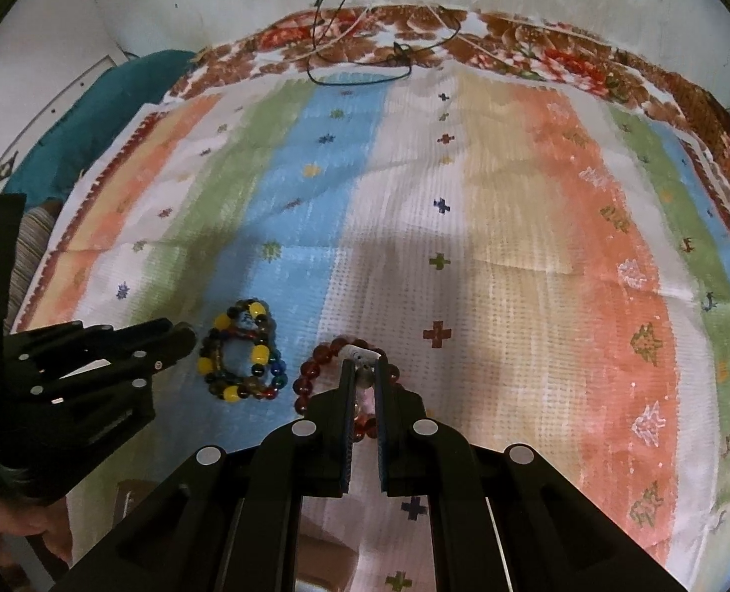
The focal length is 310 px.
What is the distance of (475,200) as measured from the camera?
25.4cm

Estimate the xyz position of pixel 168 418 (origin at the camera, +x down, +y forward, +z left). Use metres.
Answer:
(0.097, 0.194, 0.157)

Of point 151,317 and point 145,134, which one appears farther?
point 145,134

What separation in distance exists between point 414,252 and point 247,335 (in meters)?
0.14

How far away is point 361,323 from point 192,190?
0.29m

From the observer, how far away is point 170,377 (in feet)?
0.69

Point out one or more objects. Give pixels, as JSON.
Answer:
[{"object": "red bead bracelet", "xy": [321, 387]}, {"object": "pale bead strand", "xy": [362, 355]}]

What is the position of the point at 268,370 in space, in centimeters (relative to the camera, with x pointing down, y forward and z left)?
(5.4, 20.9, 7.0)

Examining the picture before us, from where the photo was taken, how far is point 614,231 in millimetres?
224

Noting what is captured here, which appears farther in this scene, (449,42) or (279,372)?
(449,42)

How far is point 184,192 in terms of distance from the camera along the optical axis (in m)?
0.33

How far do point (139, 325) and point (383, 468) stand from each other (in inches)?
6.56

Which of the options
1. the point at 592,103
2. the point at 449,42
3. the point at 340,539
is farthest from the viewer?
the point at 449,42

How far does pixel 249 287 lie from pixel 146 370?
0.442 ft

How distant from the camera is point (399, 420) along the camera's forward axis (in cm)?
8.3

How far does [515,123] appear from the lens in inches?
12.50

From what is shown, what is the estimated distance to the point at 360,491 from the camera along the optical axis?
160mm

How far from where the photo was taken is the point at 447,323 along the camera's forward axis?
0.20 meters
